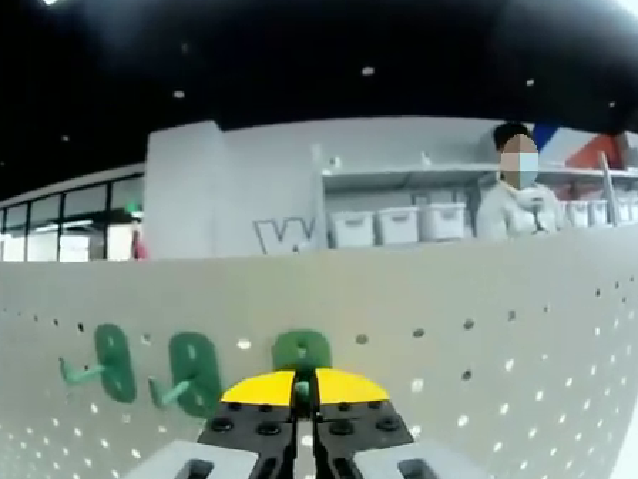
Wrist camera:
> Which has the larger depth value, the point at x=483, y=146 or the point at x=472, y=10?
point at x=483, y=146
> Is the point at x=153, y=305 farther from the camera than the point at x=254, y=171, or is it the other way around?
point at x=254, y=171
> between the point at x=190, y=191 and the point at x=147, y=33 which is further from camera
point at x=190, y=191
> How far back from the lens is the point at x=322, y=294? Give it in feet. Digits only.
0.4
